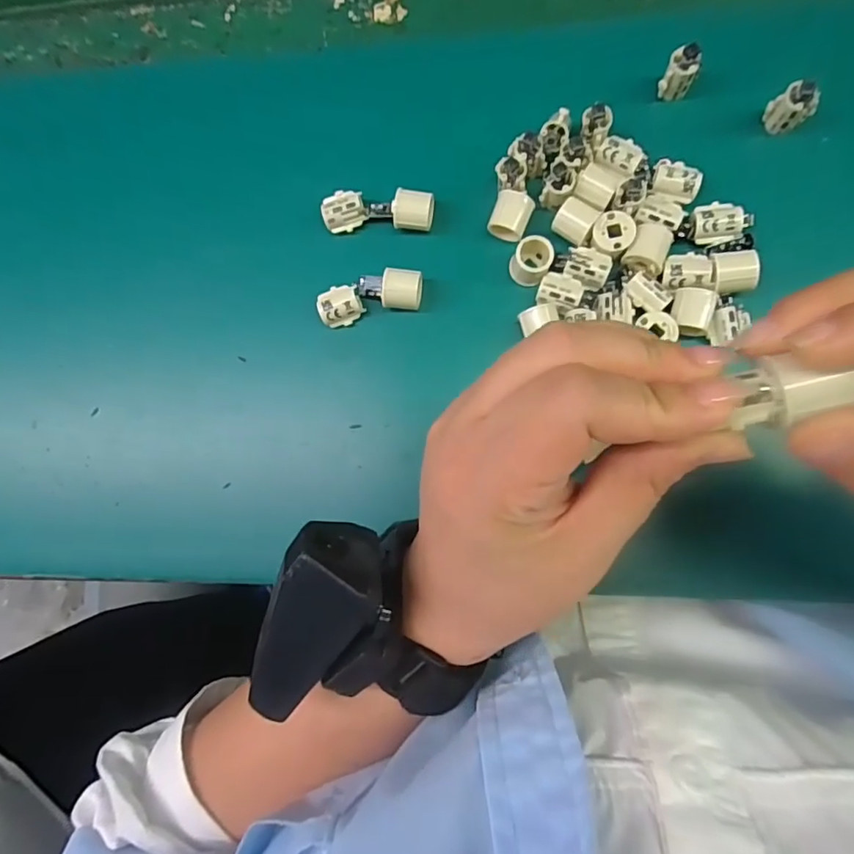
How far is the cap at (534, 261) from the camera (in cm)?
27.4
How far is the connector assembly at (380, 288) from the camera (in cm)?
28.4
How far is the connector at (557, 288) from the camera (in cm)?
27.1
